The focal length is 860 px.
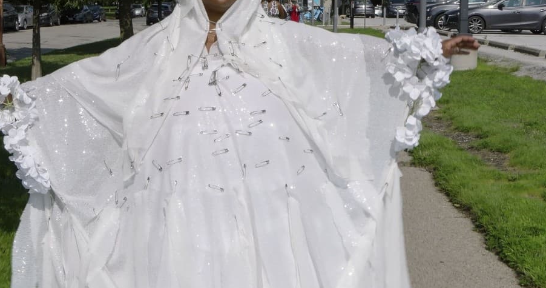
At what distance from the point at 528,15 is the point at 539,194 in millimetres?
25933

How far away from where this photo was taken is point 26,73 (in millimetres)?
18043

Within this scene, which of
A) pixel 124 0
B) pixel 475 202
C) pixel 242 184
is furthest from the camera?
pixel 124 0

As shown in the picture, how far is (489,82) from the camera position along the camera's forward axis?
47.8 feet

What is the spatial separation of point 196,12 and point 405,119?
1.02 metres

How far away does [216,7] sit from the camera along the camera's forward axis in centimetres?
364

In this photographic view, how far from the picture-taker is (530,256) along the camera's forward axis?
5126 mm

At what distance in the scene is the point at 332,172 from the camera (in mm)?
3563

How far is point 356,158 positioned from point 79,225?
1.22 m

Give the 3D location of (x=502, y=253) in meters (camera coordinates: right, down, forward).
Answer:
(1.40, 0.66, 5.34)

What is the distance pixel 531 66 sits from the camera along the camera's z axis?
1633 centimetres

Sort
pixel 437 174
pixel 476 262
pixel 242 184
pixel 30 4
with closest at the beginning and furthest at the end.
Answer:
pixel 242 184 → pixel 476 262 → pixel 437 174 → pixel 30 4

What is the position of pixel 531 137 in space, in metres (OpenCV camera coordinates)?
(2.68, -0.07, 9.05)

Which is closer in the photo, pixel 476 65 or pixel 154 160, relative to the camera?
pixel 154 160

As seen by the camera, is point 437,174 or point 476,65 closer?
point 437,174

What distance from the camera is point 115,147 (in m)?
3.81

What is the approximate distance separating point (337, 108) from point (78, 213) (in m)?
1.21

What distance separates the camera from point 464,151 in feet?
28.8

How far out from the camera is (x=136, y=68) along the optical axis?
12.2ft

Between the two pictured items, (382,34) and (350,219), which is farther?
(382,34)

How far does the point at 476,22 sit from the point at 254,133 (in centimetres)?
2895

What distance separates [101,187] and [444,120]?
7.93 metres

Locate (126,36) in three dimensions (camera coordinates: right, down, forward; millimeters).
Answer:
(-4277, -3135, 25041)
